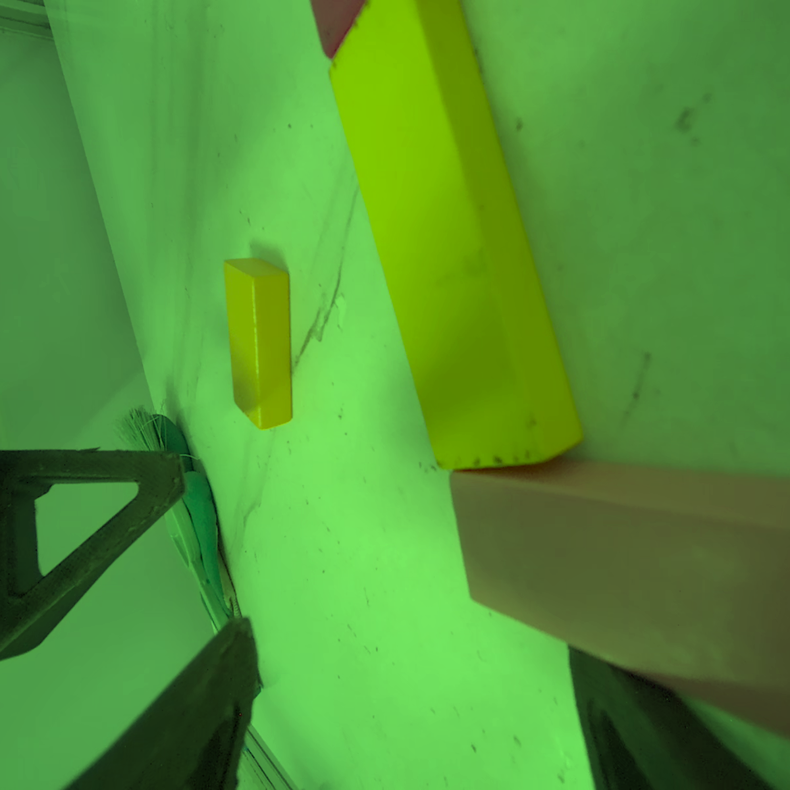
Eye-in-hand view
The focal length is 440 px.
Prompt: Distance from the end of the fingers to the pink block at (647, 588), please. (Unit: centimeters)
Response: 4.9 centimetres

